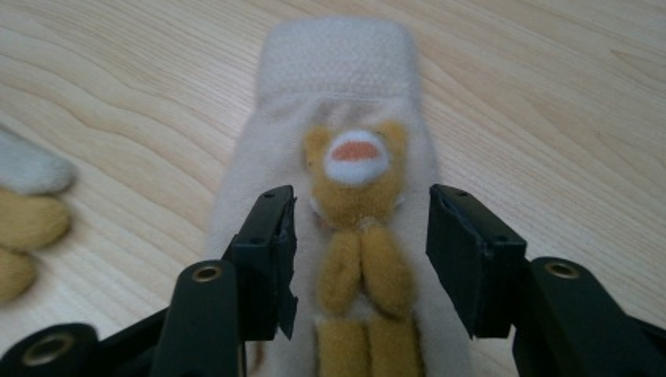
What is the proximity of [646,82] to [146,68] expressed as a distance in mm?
259

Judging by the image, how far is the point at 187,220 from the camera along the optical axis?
144 mm

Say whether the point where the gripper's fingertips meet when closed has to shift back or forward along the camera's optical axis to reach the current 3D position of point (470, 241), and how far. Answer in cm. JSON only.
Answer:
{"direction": "back", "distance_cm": 4.0}

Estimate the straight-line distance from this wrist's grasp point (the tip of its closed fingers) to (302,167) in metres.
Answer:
0.027

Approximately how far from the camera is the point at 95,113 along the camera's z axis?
0.540ft

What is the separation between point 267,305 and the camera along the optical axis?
2.73 inches

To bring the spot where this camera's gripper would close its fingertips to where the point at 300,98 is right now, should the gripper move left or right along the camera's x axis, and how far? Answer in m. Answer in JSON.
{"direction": "left", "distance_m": 0.022}

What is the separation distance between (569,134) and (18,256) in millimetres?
243

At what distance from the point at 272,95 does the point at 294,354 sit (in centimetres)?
10.0

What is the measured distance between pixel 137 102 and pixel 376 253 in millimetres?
143

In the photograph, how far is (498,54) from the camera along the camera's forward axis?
0.182 m

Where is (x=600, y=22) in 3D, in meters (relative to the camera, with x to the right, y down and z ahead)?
(0.152, -0.094, 0.191)

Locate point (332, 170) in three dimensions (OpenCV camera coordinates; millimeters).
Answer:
(0, -6, 102)

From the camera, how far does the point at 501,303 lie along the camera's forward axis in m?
0.070

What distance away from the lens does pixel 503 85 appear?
0.570ft

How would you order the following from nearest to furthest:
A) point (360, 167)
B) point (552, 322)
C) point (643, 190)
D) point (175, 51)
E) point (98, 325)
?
point (552, 322) → point (360, 167) → point (98, 325) → point (643, 190) → point (175, 51)

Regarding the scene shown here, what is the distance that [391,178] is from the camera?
0.349ft

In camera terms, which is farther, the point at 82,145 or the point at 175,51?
the point at 175,51

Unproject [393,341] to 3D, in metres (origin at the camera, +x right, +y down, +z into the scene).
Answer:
(0.017, 0.041, 0.092)

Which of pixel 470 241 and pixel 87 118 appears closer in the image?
pixel 470 241

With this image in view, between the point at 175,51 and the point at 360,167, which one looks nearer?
the point at 360,167

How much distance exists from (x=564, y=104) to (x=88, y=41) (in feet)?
0.824

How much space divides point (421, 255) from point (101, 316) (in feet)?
0.396

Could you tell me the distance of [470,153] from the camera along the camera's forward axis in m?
0.159

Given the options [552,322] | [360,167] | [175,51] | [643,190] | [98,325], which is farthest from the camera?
[175,51]

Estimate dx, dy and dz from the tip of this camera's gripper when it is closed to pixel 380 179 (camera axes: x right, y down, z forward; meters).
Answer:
(0.006, -0.011, -0.009)

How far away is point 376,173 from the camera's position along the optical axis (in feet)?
0.334
